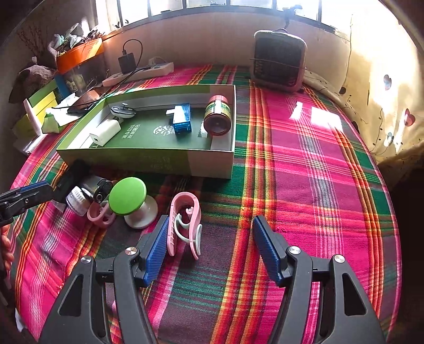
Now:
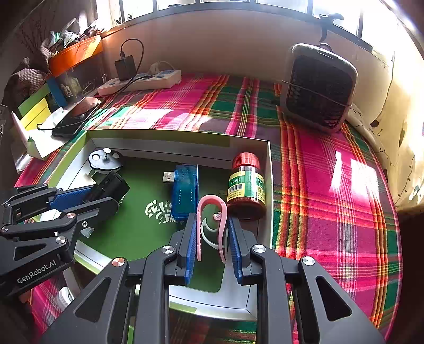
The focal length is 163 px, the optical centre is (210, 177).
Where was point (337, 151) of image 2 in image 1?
[298, 102]
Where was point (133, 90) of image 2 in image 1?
[135, 80]
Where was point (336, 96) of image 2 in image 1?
[290, 62]
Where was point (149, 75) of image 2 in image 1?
[147, 67]
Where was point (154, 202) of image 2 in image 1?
[159, 126]
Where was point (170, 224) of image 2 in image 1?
[171, 134]
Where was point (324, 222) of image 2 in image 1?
[285, 133]
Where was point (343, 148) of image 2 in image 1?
[305, 100]
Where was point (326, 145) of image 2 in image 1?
[288, 98]
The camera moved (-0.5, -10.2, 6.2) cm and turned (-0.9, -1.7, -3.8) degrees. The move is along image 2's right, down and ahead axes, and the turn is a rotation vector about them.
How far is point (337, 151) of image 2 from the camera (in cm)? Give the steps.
Same point in image 1: (298, 102)
Lens distortion: too large to triangulate
Depth ≈ 19.6 cm
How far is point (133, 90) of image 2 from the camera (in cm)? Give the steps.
Same point in image 1: (135, 80)
Lens distortion: too large to triangulate
Depth ≈ 34.0 cm
